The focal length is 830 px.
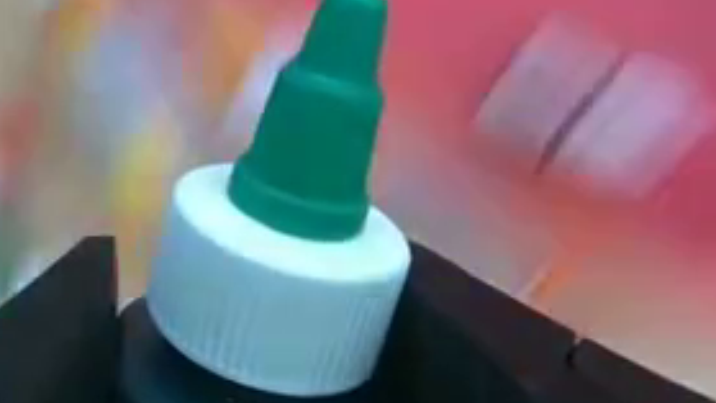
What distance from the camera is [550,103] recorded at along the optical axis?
24.9 centimetres

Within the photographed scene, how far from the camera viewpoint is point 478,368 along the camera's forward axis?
0.079m

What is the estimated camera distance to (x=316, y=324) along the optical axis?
0.280 feet

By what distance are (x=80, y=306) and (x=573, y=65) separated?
7.71 inches

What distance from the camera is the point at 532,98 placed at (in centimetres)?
25.0

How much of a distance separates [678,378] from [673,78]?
79 millimetres

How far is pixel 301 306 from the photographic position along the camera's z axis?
0.084 meters

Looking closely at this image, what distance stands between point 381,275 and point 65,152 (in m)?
0.205

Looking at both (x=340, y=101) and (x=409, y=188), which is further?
(x=409, y=188)

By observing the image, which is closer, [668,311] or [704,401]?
[704,401]

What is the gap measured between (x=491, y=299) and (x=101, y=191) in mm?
198

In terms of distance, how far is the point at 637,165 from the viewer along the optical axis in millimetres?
245

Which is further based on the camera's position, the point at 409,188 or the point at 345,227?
the point at 409,188

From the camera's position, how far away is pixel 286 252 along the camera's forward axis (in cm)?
8.4

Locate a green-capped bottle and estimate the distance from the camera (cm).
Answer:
(278, 260), 8.3 cm

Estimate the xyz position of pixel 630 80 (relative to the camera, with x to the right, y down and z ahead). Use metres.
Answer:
(0.072, -0.034, 0.247)

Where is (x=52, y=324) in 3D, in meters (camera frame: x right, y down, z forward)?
(-0.028, 0.012, 0.075)

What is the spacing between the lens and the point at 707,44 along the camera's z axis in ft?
0.807
